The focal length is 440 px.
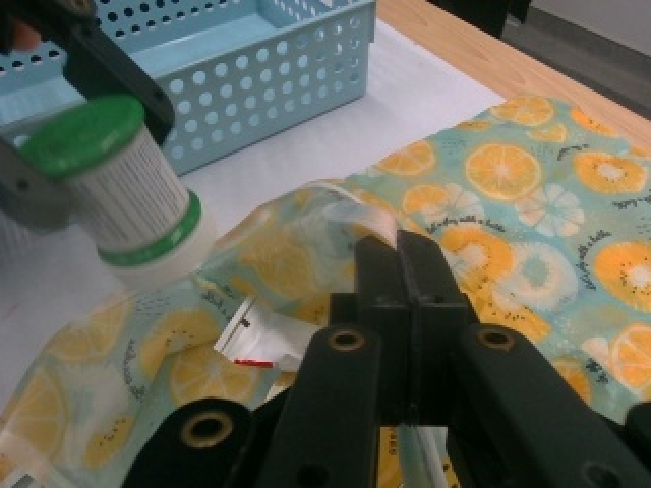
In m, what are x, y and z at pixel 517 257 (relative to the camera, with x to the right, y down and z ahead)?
(0.115, 0.008, 0.257)

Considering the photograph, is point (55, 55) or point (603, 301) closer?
point (603, 301)

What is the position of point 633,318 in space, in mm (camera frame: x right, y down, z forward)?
(165, 40, 226)

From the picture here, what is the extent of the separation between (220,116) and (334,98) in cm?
9.6

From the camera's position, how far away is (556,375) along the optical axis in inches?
2.42

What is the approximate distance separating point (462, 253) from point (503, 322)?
4.9 centimetres

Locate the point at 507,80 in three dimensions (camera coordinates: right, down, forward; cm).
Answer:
(17.4, -15.6, 40.8)

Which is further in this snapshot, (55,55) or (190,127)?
(55,55)

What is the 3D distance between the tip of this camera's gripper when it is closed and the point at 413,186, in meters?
0.196

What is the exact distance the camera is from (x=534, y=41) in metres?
1.695

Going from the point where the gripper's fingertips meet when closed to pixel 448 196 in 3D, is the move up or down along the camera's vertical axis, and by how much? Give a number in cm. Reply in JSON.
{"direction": "up", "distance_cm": 3.8}

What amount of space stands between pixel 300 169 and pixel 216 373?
0.514 ft

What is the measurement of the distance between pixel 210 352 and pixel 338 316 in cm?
16.8

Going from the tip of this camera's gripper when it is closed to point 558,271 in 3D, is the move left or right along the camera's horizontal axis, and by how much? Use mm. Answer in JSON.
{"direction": "right", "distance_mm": 119}

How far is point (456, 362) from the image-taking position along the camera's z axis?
0.072 meters

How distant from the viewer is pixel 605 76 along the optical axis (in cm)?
152.5

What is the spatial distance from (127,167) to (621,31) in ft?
6.088

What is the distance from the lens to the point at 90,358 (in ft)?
0.707

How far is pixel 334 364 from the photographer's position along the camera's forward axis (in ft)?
0.216

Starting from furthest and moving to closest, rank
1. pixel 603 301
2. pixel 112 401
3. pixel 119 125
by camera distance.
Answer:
pixel 603 301
pixel 112 401
pixel 119 125

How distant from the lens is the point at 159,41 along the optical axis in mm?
446

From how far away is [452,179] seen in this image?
0.974 feet

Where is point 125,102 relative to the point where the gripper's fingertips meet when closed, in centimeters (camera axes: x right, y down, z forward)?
(-7.8, -5.0, 2.9)

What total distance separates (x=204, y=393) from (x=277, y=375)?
4.0cm

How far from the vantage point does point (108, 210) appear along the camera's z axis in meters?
0.134

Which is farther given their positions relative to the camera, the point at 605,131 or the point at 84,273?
the point at 605,131

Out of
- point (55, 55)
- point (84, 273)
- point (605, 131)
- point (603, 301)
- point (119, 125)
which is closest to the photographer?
point (119, 125)
